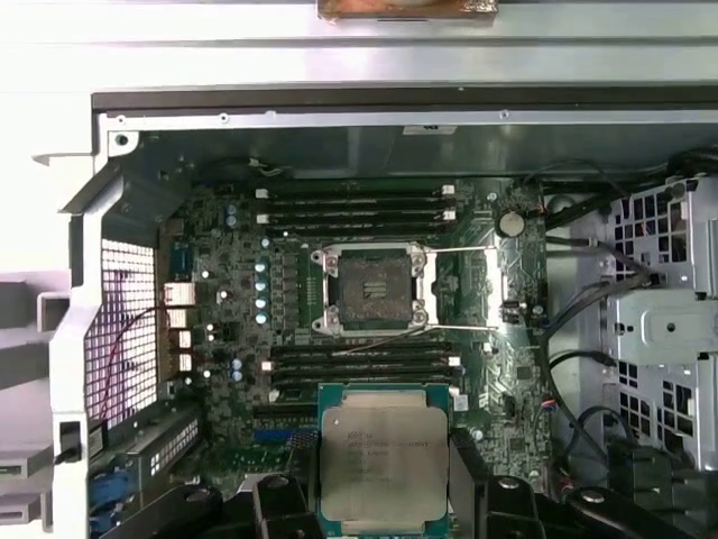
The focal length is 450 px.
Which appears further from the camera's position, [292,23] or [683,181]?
[292,23]

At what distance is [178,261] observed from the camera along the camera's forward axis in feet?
1.153

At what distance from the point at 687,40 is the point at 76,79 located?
482 mm

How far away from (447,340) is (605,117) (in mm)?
201

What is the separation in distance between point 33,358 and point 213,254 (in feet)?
0.563

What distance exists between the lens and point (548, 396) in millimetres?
366

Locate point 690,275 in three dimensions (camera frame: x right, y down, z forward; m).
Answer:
(0.222, 0.001, 0.293)

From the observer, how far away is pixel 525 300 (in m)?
0.368

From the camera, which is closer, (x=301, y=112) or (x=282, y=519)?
(x=282, y=519)

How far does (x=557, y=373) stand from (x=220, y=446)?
0.286 metres

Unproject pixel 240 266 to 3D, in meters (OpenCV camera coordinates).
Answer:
(-0.094, -0.006, 0.362)

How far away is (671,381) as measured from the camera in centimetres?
31.3

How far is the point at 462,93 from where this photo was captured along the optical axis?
0.714ft

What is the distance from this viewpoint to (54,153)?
0.699ft

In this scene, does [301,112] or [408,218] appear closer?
[301,112]

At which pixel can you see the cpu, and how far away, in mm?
(385, 458), 149 mm

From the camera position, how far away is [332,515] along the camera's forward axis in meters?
0.149

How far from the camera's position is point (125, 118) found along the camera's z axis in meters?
0.215
